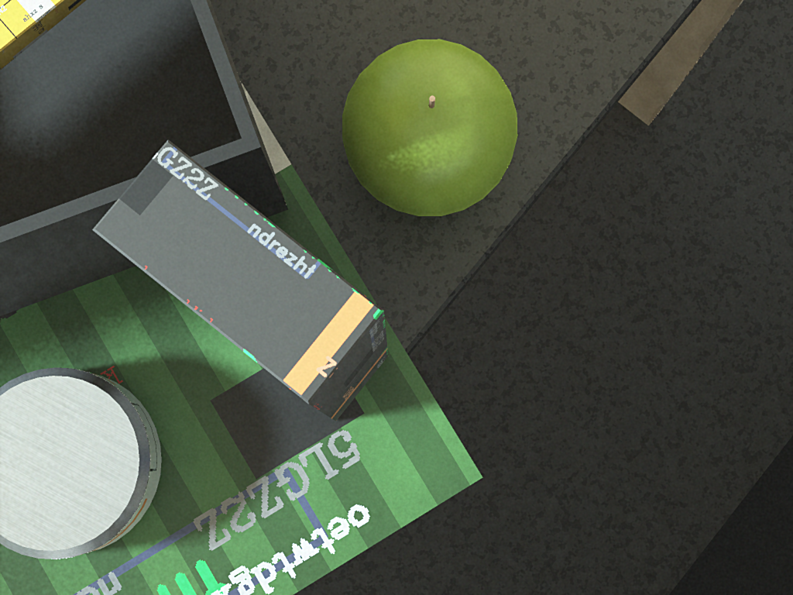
<question>how far between the spot at [300, 298] and the can located at [73, 462]
(A) 191mm
(B) 352mm</question>
<answer>(A)</answer>
<question>From where the camera sits, does the spot at [300, 298] lie nearer than the can located at [73, 462]?
(A) Yes
(B) No</question>
<answer>(A)</answer>
<question>Quick one: depth of the box located at [248, 280]?
(A) 410mm
(B) 690mm</question>
<answer>(A)</answer>
<question>I need to know which of the spot at [377, 322] and the spot at [461, 29] is farther from the camera.
(A) the spot at [377, 322]
(B) the spot at [461, 29]</question>
<answer>(B)</answer>
<question>Checking: how far is the spot at [667, 465] from my camera right now?
(A) 558mm
(B) 839mm
(C) 1260mm</question>
<answer>(C)</answer>
<question>How far away from the viewer does the spot at [451, 354] sit?
(A) 1275mm
(B) 1936mm
(C) 840mm</question>
<answer>(A)</answer>
<question>The spot at [205, 120] is how far from the camera?
(A) 599mm
(B) 417mm</question>
<answer>(A)</answer>
